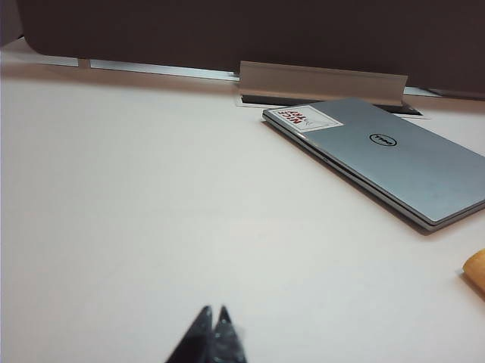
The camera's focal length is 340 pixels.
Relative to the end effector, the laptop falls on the right.
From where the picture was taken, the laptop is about 0.44 meters away.
